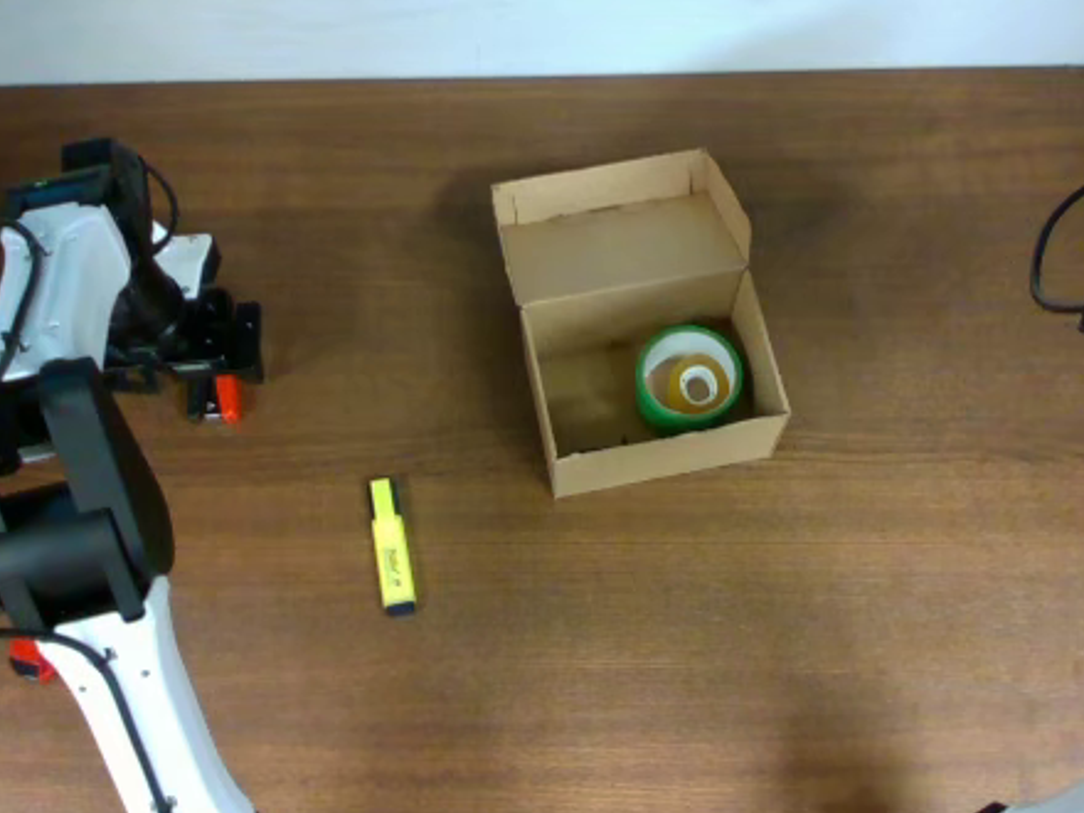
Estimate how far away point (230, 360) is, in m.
0.886
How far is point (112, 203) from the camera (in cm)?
71.8
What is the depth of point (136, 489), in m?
0.586
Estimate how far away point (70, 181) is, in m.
0.726
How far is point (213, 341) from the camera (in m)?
0.881
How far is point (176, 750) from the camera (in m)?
0.634
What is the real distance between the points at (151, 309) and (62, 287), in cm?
18.6
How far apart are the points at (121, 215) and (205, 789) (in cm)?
36.7
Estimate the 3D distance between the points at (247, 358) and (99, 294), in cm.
22.8
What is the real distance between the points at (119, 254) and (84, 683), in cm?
26.9
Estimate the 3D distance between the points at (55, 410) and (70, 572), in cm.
8.6
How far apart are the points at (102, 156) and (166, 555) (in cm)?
34.8
